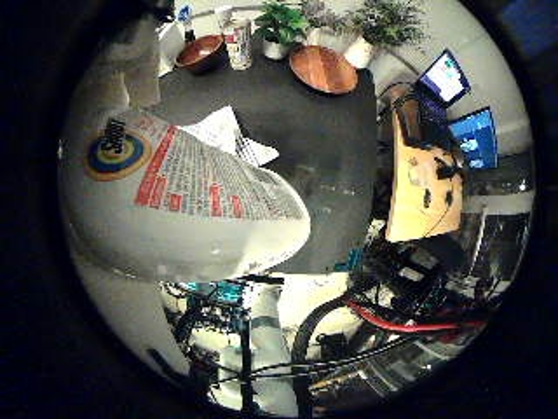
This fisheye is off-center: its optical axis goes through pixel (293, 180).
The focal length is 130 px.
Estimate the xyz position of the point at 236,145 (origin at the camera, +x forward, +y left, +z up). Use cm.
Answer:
(30.8, 15.1, 7.8)

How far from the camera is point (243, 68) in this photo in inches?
13.87

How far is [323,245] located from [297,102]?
1.474 feet

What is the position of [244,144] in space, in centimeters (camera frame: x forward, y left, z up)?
(31.1, 12.9, 8.2)

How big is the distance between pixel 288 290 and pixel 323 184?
3.995ft

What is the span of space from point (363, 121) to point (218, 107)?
494 millimetres

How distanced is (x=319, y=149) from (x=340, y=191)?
14.1cm

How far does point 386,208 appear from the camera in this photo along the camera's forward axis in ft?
3.602

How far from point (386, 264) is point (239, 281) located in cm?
140.4

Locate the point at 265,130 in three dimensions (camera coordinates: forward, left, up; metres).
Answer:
(0.357, 0.087, 0.133)

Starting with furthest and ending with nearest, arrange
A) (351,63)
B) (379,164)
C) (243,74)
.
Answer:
(379,164), (351,63), (243,74)

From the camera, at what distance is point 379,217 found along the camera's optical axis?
1.139 meters

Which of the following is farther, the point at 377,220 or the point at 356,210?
the point at 377,220

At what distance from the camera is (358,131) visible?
41.8 cm

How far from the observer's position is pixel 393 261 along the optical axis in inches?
40.84

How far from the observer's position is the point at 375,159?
42.1 centimetres

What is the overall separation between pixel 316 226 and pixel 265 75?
0.513 metres

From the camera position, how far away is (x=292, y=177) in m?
0.360

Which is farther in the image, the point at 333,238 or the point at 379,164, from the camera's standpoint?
the point at 379,164

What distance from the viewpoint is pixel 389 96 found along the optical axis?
62.9 centimetres

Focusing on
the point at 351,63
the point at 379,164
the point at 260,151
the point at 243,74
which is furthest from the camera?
the point at 379,164

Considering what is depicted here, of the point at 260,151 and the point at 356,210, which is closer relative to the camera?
the point at 260,151

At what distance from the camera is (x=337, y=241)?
369 mm
